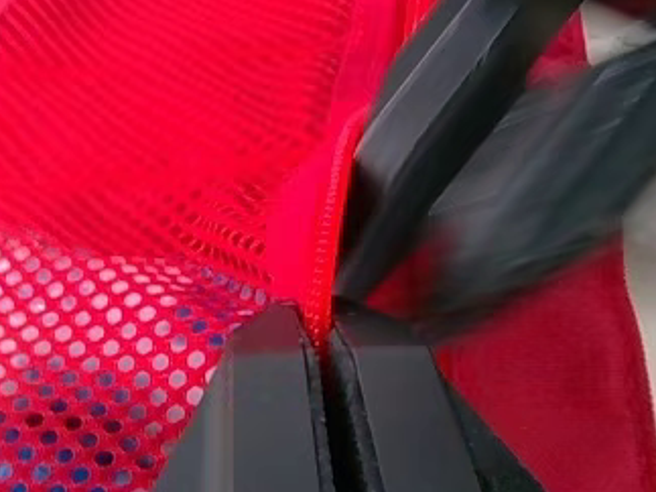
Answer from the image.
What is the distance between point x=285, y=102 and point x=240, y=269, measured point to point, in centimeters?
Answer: 5.1 centimeters
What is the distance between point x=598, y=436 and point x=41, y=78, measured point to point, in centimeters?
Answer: 15.1 centimeters
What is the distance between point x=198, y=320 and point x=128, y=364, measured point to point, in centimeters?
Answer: 1.4 centimeters
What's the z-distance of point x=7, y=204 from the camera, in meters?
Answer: 0.162 meters
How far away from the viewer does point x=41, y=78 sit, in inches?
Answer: 7.8 inches
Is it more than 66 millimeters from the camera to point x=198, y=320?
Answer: Yes
